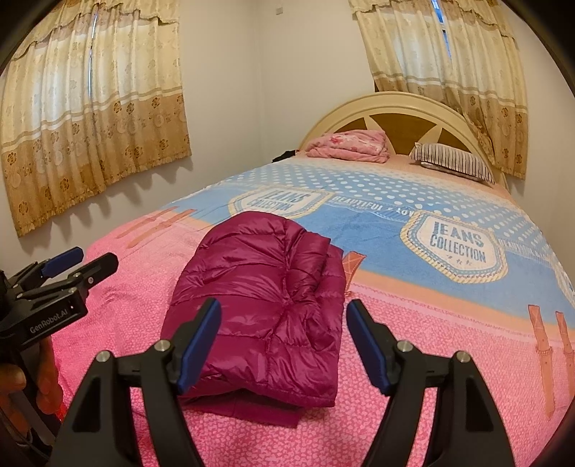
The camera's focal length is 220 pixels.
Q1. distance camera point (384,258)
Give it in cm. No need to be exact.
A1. 41 centimetres

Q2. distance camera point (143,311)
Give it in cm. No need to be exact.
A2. 33 centimetres

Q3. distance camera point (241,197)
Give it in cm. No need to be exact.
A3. 78 centimetres

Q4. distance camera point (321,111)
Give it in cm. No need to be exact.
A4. 172 centimetres

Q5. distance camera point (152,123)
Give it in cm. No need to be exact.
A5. 120 centimetres

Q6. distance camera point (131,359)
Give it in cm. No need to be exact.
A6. 7 centimetres

